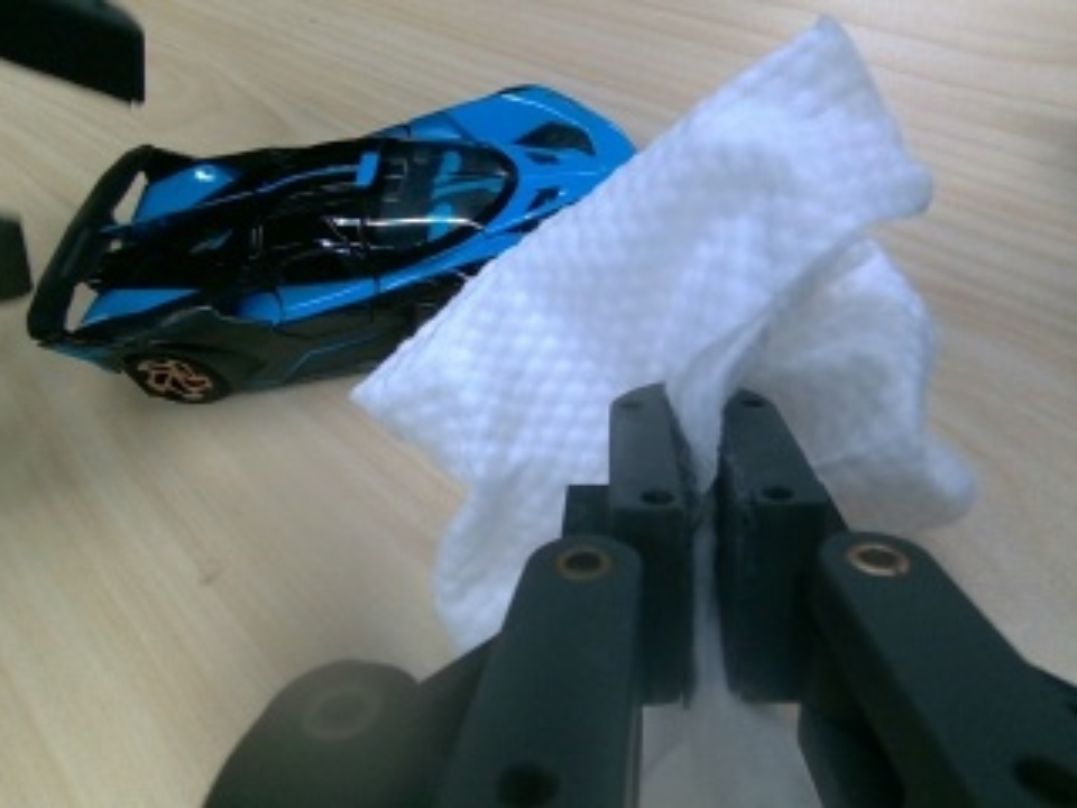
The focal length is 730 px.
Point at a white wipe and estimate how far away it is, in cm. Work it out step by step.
Position in the image: (708, 281)
Edges: (431, 453), (890, 268)
Span in pixels = sqrt((890 - 431)^2 + (453 - 268)^2) = 495 px
True span: about 6.7 cm
Distance = focal length * true span / span in pixels = 730 * 6.7 / 495 = 9.9 cm
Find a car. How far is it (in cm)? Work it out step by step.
Position in the image: (287, 254)
Edges: (315, 146), (350, 369)
Span in pixels = sqrt((350 - 315)^2 + (369 - 146)^2) = 226 px
True span: about 5.4 cm
Distance = focal length * true span / span in pixels = 730 * 5.4 / 226 = 17.4 cm
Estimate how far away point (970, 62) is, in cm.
18.8
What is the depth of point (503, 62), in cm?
24.3
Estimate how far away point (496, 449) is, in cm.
9.8
